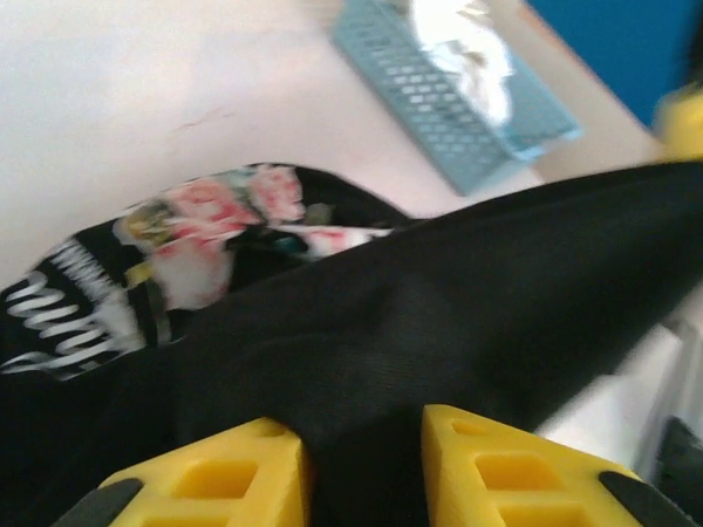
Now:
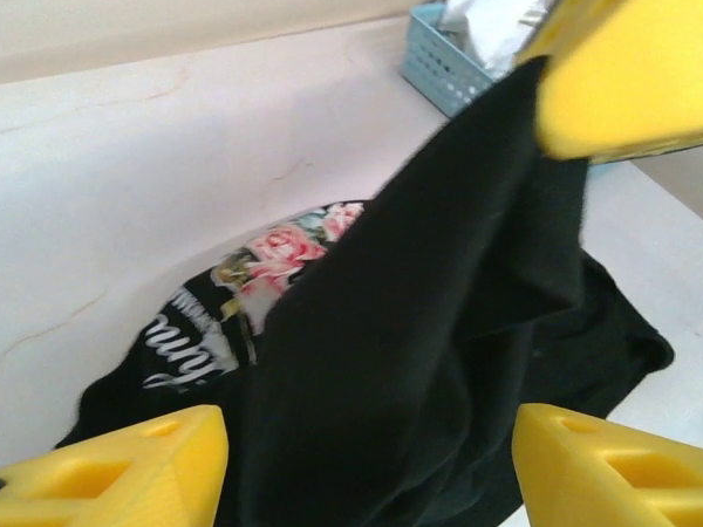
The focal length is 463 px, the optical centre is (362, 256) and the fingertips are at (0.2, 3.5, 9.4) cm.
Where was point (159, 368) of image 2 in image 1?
[28, 345]
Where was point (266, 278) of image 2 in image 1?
[193, 240]
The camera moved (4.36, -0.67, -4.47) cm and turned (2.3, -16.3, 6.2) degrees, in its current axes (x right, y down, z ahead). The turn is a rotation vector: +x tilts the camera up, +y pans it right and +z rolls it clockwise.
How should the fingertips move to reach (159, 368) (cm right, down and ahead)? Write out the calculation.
Same point in image 1: (28, 345)
Lens distortion: small
With the camera's turn undone = (28, 345) rotated by (-2.3, 16.3, -6.2) degrees = (206, 375)
Parallax in x = 206 - 159 = 47 px
Pixels from centre = 206 - 362 = -156 px
Depth = (focal length * move right - pixels from centre * move ahead) / parallax = (463 * 4.36 - (-156) * (-4.47)) / 47 = (2018.68 - 697.32) / 47 = 1321.36 / 47 = 28.1 cm
Right of the camera = (x - centre x) * depth / focal length = (159 - 362) * 28.1 / 463 = -12.3 cm
Down from the camera = (y - centre y) * depth / focal length = (368 - 256) * 28.1 / 463 = 6.8 cm
From the fingertips = (right, down, depth) - fingertips = (-12.3, 6.8, 28.1) - (0.2, 3.5, 9.4) = (-12.5, 3.3, 18.7) cm
Would the fingertips close on that exact spot? no
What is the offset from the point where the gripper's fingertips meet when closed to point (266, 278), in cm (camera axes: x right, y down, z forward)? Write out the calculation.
Same point in image 1: (193, 240)
Lens distortion: small
With the camera's turn undone = (193, 240) rotated by (-2.3, 16.3, -6.2) degrees = (332, 269)
Parallax in x = 332 - 266 = 66 px
Pixels from centre = 332 - 362 = -30 px
Depth = (focal length * move right - pixels from centre * move ahead) / parallax = (463 * 4.36 - (-30) * (-4.47)) / 66 = (2018.68 - 134.1) / 66 = 1884.58 / 66 = 28.6 cm
Right of the camera = (x - centre x) * depth / focal length = (266 - 362) * 28.6 / 463 = -5.9 cm
Down from the camera = (y - centre y) * depth / focal length = (278 - 256) * 28.6 / 463 = 1.4 cm
From the fingertips = (right, down, depth) - fingertips = (-5.9, 1.4, 28.6) - (0.2, 3.5, 9.4) = (-6.1, -2.1, 19.2) cm
Would the fingertips close on that exact spot? no
